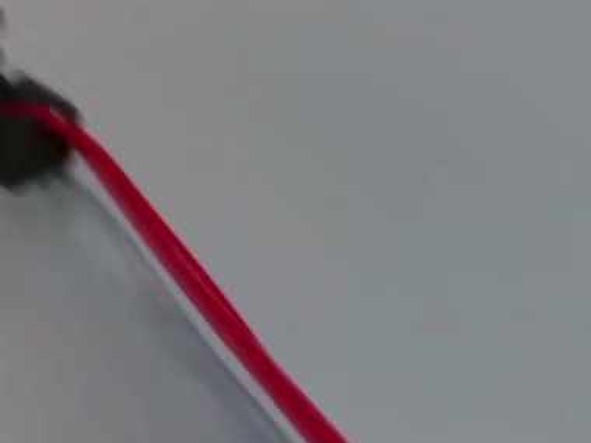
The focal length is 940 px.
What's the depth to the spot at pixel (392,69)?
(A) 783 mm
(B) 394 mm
(B)
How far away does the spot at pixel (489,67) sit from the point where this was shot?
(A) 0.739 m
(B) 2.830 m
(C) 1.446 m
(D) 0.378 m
(D)
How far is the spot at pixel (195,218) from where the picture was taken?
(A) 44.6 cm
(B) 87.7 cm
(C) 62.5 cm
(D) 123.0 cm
(A)
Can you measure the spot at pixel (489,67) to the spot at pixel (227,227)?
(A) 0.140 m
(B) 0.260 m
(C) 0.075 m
(A)
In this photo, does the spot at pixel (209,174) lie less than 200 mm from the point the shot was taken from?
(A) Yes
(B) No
(B)
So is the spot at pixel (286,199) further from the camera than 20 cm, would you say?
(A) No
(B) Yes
(B)
